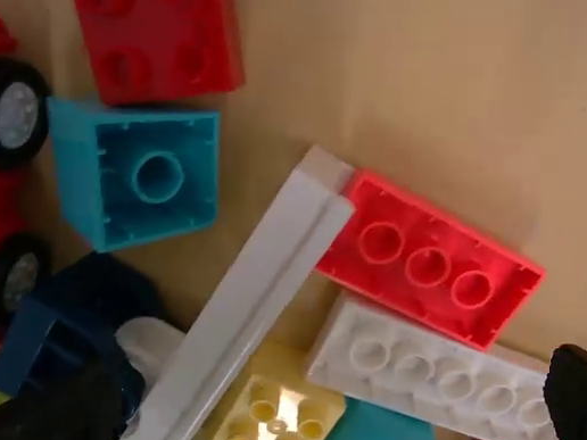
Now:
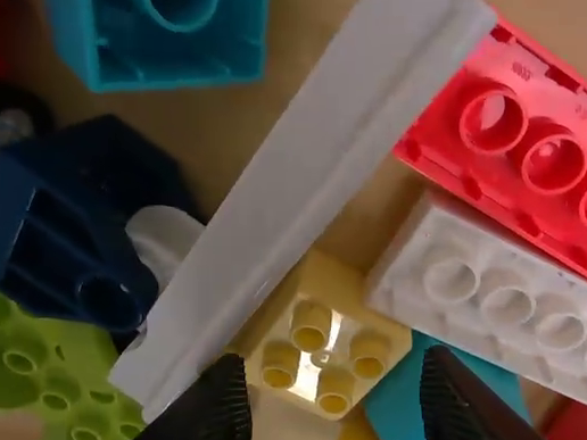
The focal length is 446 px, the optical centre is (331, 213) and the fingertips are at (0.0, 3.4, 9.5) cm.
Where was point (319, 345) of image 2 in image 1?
[271, 415]
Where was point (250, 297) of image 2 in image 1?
[218, 385]
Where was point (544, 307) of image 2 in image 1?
[441, 368]
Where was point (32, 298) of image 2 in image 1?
[41, 403]
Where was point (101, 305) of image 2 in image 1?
[104, 404]
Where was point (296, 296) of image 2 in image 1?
[251, 378]
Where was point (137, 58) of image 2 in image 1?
[128, 223]
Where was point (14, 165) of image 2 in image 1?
[41, 307]
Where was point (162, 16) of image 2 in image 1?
[145, 195]
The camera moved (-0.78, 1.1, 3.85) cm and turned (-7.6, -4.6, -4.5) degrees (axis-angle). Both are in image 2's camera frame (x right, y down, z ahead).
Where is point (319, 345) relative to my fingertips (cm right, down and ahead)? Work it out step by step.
Match in image 1: (271, 415)
Lens distortion: small
Without the rotation = (271, 415) rotated by (7.6, 4.6, 4.5) degrees = (297, 342)
Disparity in x = 297 − 319 = -22 px
Pixels from centre = 297 − 331 = -34 px
Depth = (focal length × move right − pixels from centre × move ahead) / disparity = (446 × (-0.78) − (-34) × 3.85) / (-22) = (-347.88 − (-130.9)) / (-22) = -216.98 / (-22) = 9.9 cm
Right of the camera = (x − centre x) × depth / focal length = (319 − 331) × 9.9 / 446 = -0.3 cm
Down from the camera = (y − centre y) × depth / focal length = (345 − 213) × 9.9 / 446 = 2.9 cm
Offset = (right, down, depth) − fingertips = (-0.3, 2.9, 9.9) − (0.0, 3.4, 9.5) = (-0.3, -0.5, 0.4) cm
Between the fingers? maybe
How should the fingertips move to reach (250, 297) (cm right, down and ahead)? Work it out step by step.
Match in image 1: (218, 385)
Lens distortion: small, but the parallax is too slight for a reliable depth
Depth by eye ≈ 7.5 cm
Right of the camera = (x − centre x) × depth / focal length = (250 − 331) × 7.5 / 446 = -1.4 cm
Down from the camera = (y − centre y) × depth / focal length = (297 − 213) × 7.5 / 446 = 1.4 cm
Offset = (right, down, depth) − fingertips = (-1.4, 1.4, 7.5) − (0.0, 3.4, 9.5) = (-1.4, -2.0, -2.0) cm
Between the fingers? no
